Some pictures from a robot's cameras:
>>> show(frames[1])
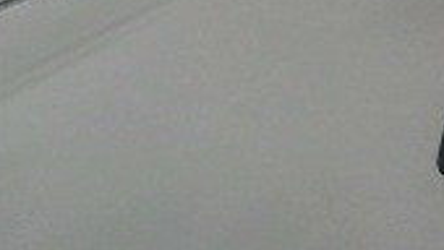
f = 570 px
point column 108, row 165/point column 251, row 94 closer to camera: point column 108, row 165
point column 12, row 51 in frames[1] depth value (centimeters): 20.3
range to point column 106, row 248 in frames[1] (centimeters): 15.3
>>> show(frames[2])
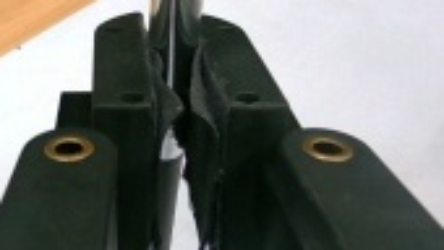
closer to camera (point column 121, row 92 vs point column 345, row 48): point column 121, row 92
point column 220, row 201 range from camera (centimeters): 9.1
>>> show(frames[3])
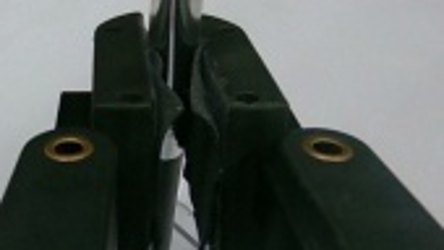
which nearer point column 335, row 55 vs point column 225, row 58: point column 225, row 58
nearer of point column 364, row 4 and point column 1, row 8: point column 1, row 8
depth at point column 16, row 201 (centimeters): 6.5
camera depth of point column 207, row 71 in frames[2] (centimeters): 9.6
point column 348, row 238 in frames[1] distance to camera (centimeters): 17.4
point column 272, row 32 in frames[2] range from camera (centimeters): 45.2
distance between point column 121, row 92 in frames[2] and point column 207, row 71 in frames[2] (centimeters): 1.7
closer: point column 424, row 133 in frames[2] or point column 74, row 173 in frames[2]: point column 74, row 173 in frames[2]
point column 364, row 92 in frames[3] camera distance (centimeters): 32.9
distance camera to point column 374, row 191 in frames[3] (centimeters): 7.4
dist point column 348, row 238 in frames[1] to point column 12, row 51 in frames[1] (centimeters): 13.2
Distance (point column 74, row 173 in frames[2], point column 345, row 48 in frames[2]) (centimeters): 40.7
